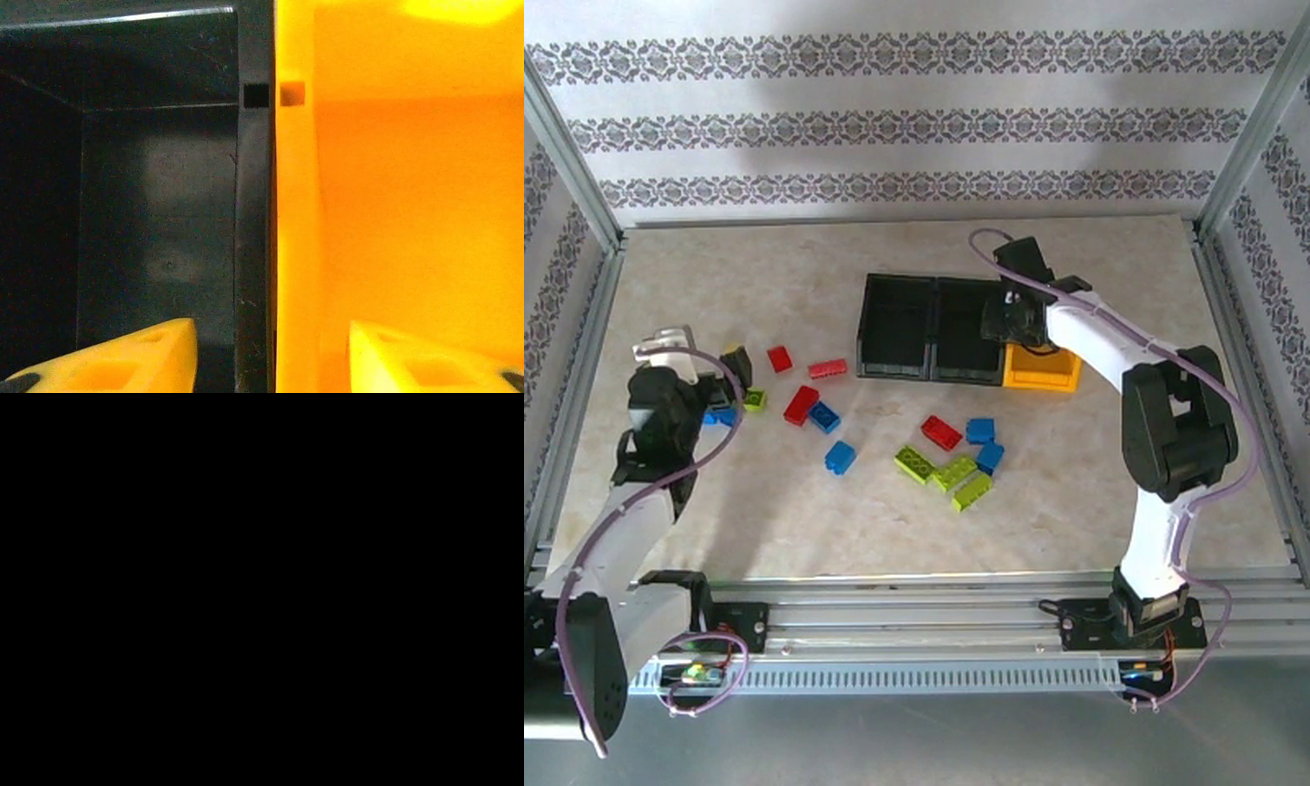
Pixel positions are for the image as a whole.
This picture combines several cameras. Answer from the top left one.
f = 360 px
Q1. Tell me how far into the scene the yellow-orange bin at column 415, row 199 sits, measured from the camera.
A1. 0.159 metres

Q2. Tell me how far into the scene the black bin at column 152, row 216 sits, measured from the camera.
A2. 0.179 metres

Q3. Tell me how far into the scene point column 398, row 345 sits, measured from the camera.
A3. 0.073 metres

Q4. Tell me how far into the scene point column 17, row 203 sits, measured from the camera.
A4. 0.153 metres

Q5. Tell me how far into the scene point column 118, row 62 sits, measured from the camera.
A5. 0.133 metres

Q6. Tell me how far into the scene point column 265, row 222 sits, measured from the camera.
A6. 0.093 metres

